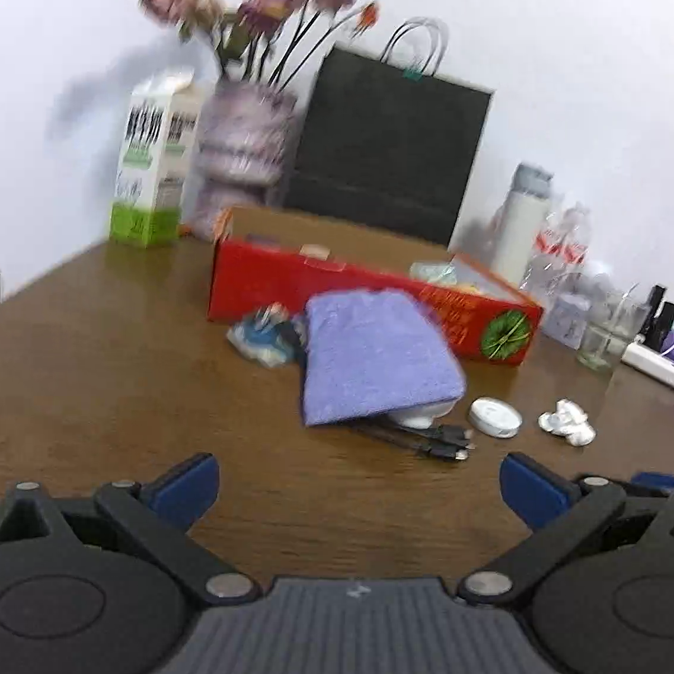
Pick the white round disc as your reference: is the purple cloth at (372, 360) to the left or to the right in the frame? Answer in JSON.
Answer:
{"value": "left"}
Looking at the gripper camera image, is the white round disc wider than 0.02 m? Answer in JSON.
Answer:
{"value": true}
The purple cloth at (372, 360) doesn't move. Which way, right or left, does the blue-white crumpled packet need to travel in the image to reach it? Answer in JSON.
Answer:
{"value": "right"}
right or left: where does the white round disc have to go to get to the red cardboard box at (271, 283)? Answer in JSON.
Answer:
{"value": "left"}
